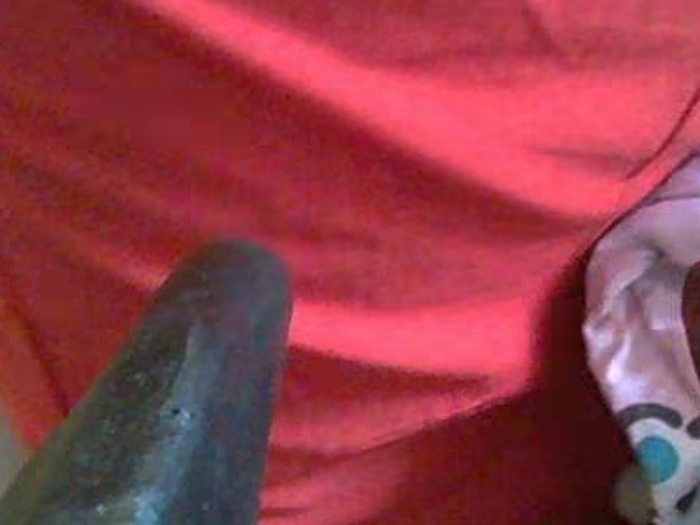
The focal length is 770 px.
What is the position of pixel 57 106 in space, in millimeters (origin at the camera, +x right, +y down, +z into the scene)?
(-62, -33, 167)

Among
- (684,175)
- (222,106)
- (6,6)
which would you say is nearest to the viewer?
(6,6)

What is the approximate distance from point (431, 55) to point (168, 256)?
0.293ft

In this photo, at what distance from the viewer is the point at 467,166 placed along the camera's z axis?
22.6cm

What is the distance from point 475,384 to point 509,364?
1.00 inches

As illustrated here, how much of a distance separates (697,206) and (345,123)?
28.3cm

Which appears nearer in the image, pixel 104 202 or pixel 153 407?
pixel 153 407

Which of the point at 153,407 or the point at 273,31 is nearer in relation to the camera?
the point at 153,407

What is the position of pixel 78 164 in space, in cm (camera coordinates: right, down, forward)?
(-6.2, -2.3, 18.0)

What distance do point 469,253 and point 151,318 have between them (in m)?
0.218

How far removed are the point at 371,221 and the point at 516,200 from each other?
0.061 meters

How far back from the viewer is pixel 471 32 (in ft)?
0.608

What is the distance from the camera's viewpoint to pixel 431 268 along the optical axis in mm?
280

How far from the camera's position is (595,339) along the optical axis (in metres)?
0.410

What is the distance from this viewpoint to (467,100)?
0.205 metres

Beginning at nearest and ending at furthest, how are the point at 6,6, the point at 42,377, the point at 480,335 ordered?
the point at 6,6, the point at 42,377, the point at 480,335

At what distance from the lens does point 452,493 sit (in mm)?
471

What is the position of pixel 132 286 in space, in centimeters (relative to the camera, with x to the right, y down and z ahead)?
(-6.0, 0.7, 21.6)

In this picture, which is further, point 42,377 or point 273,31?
point 42,377

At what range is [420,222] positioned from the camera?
0.246 meters

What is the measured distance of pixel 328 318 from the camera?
26.8cm

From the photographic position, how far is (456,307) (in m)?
0.320
